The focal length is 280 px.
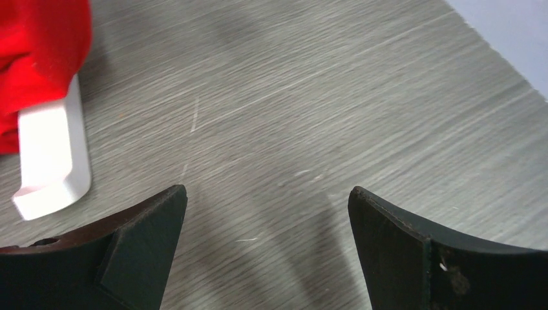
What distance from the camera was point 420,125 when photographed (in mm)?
197

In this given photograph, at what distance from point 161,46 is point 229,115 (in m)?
0.086

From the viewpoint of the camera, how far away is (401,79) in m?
0.211

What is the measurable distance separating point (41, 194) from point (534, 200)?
0.297 metres

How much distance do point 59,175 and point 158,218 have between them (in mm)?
92

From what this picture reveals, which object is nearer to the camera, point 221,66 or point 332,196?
point 332,196

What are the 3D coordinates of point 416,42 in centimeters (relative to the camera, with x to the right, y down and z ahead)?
(11.8, -9.4, 22.4)

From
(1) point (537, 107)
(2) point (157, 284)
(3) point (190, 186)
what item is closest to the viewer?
(2) point (157, 284)

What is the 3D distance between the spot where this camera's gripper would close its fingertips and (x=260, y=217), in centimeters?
3.1

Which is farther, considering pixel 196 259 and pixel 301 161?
pixel 301 161

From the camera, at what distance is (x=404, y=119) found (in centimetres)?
19.8

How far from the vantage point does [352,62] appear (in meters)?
0.217

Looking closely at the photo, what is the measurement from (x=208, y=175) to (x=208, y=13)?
0.144 meters

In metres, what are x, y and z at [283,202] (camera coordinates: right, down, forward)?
(0.008, 0.028, 0.177)

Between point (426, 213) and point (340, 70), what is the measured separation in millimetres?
118

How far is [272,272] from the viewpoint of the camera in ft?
0.531

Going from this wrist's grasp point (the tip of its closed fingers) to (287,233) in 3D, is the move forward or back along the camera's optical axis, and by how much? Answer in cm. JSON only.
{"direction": "forward", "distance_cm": 2.1}

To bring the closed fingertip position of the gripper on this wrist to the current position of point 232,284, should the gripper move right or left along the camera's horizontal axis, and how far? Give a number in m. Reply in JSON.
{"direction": "left", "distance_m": 0.019}

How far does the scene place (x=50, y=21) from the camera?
0.436 ft

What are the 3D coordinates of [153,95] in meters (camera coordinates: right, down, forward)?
(-0.086, -0.046, 0.206)

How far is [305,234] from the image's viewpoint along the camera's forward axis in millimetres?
170

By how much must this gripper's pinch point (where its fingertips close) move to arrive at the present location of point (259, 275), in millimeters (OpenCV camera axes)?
(-3, 50, 12)

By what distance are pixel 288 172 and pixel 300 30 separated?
0.124 metres

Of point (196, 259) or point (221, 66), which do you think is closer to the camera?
point (196, 259)

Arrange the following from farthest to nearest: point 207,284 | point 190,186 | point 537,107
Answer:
point 537,107 > point 190,186 > point 207,284

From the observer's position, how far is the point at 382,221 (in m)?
0.105

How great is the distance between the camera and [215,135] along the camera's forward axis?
0.637 ft
